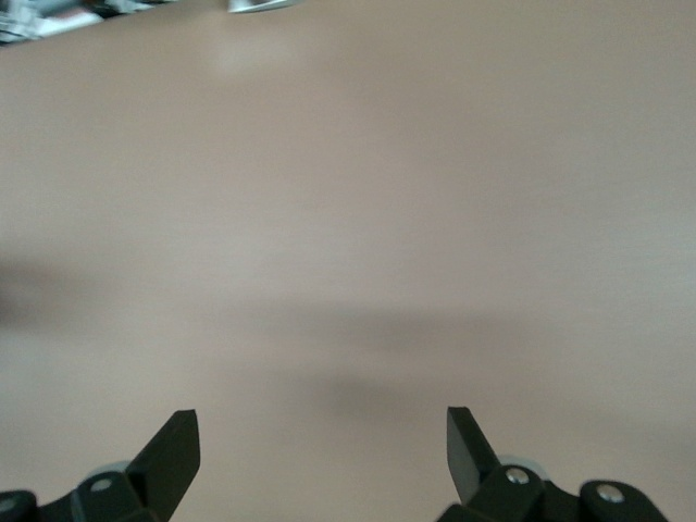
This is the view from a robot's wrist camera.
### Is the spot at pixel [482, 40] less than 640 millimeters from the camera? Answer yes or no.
Yes.

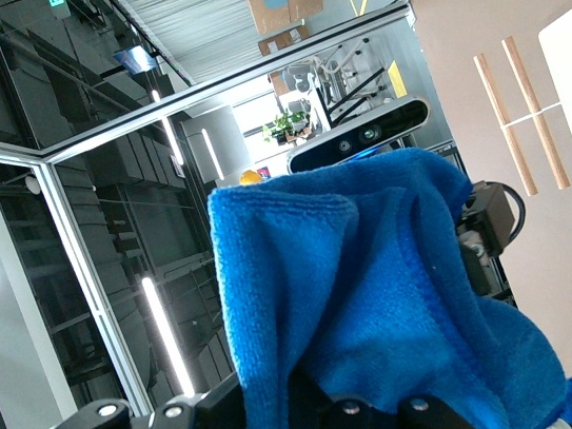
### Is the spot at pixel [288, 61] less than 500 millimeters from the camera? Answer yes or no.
No.

